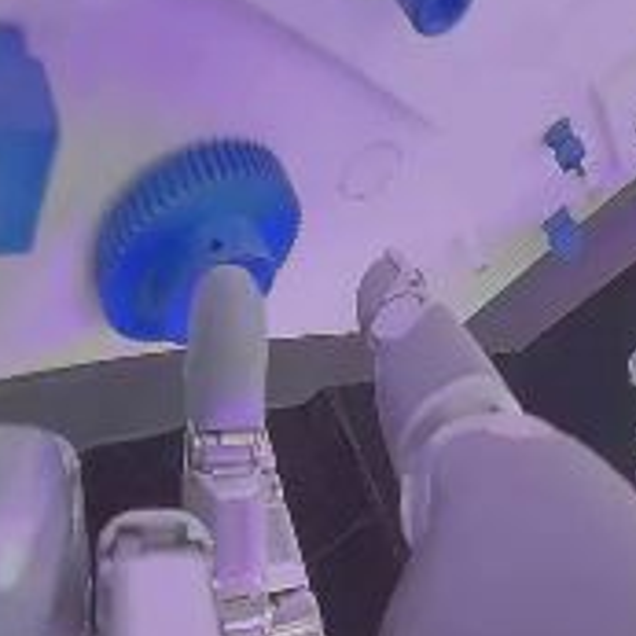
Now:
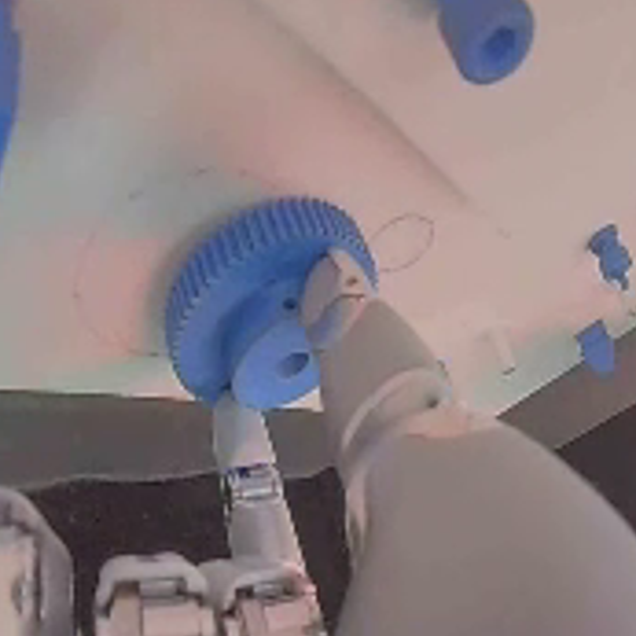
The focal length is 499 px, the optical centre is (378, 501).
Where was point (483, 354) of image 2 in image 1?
[456, 258]
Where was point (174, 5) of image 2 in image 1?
[166, 10]
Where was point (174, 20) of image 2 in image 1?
[166, 22]
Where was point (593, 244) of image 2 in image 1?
[549, 138]
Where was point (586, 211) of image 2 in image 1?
[538, 112]
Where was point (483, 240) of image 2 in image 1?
[445, 155]
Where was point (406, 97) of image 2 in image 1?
[369, 50]
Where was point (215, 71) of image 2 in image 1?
[202, 57]
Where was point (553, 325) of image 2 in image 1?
[518, 219]
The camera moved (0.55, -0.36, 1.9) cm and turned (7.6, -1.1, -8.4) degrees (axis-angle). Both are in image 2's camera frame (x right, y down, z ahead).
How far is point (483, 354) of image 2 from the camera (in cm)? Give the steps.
Same point in image 1: (456, 258)
Lens distortion: too large to triangulate
Depth ≈ 26.0 cm
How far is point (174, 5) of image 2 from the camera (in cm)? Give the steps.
Same point in image 1: (166, 10)
Lens distortion: too large to triangulate
Depth ≈ 6.2 cm
